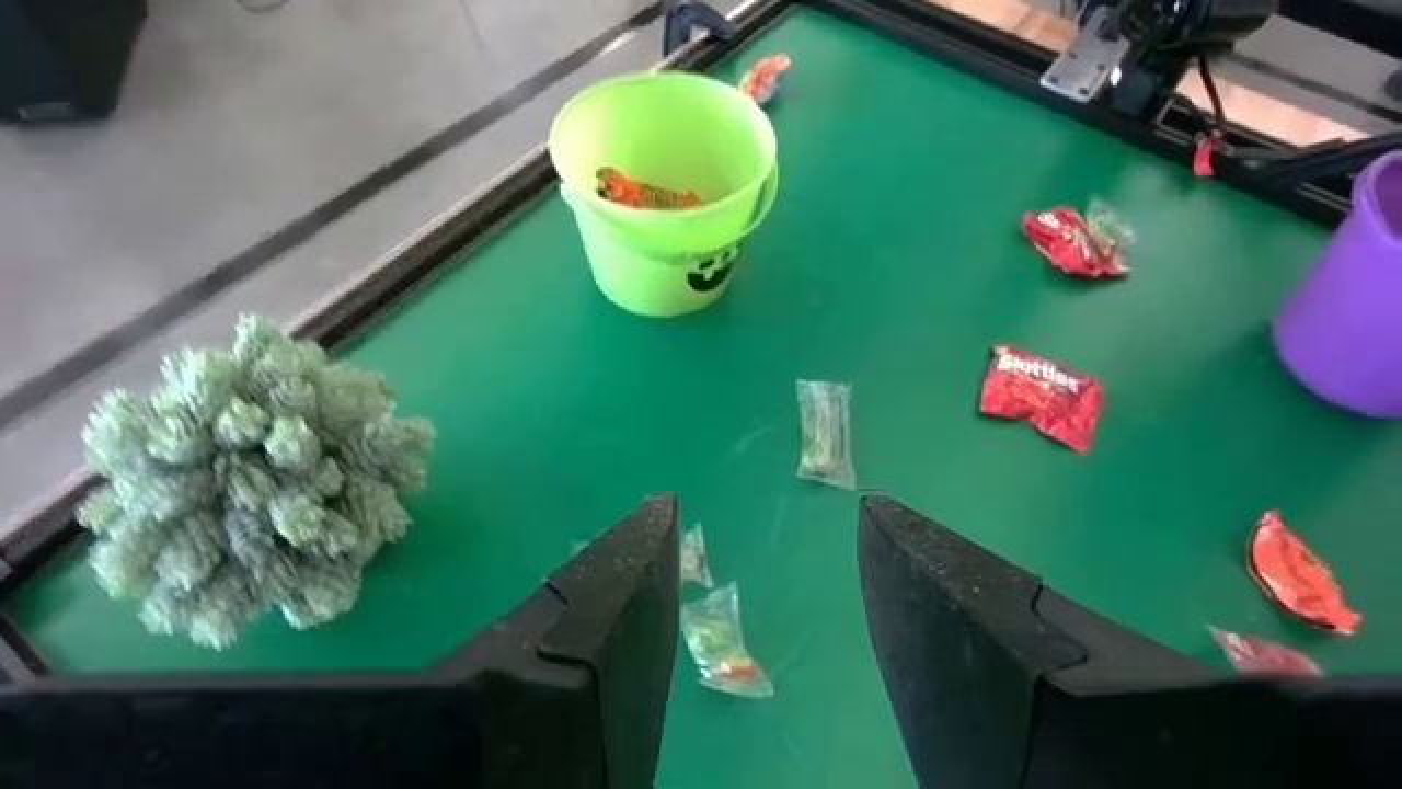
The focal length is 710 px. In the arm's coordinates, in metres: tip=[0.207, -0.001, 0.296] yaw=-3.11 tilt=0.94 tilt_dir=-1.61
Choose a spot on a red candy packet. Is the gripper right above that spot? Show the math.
Red candy packet: at (1258, 656)
Where the gripper would land: (670, 767)
Offset right in the picture ≈ 0.333 m
Offset up in the picture ≈ 0.058 m
Picture right, in the arm's axes = (cos(yaw), sin(yaw)) = (cos(-3.11), sin(-3.11)) = (-1.000, -0.032)
Picture up, in the arm's axes = (-sin(yaw), cos(yaw)) = (0.032, -1.000)
Move = offset right × picture right + offset up × picture up = 0.333 × (-1.000, -0.032) + 0.058 × (0.032, -1.000) = (-0.331, -0.069) m
Goal = tip + move = (0.207, -0.001) + (-0.331, -0.069) = (-0.124, -0.070) m
Distance to move = √((-0.331)² + (-0.069)²) = 0.338 m
Lined up (within 0.02 m)? 0.338 ≥ 0.02, so no
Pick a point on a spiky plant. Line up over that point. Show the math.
Spiky plant: at (255, 463)
Where the gripper would land: (670, 767)
Offset right in the picture ≈ -0.190 m
Offset up in the picture ≈ 0.101 m
Picture right, in the arm's axes = (cos(yaw), sin(yaw)) = (cos(-3.11), sin(-3.11)) = (-1.000, -0.032)
Picture up, in the arm's axes = (-sin(yaw), cos(yaw)) = (0.032, -1.000)
Move = offset right × picture right + offset up × picture up = -0.190 × (-1.000, -0.032) + 0.101 × (0.032, -1.000) = (0.193, -0.095) m
Goal = tip + move = (0.207, -0.001) + (0.193, -0.095) = (0.400, -0.096) m
Distance to move = √(0.193² + (-0.095)²) = 0.215 m
Lined up before moving (within 0.02 m)? 0.215 ≥ 0.02, so no
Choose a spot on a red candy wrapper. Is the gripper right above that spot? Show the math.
Red candy wrapper: at (1039, 393)
Where the gripper would land: (670, 767)
Offset right in the picture ≈ 0.252 m
Offset up in the picture ≈ 0.237 m
Picture right, in the arm's axes = (cos(yaw), sin(yaw)) = (cos(-3.11), sin(-3.11)) = (-1.000, -0.032)
Picture up, in the arm's axes = (-sin(yaw), cos(yaw)) = (0.032, -1.000)
Move = offset right × picture right + offset up × picture up = 0.252 × (-1.000, -0.032) + 0.237 × (0.032, -1.000) = (-0.244, -0.245) m
Goal = tip + move = (0.207, -0.001) + (-0.244, -0.245) = (-0.037, -0.246) m
Distance to move = √((-0.244)² + (-0.245)²) = 0.346 m
Lined up (within 0.02 m)? 0.346 ≥ 0.02, so no
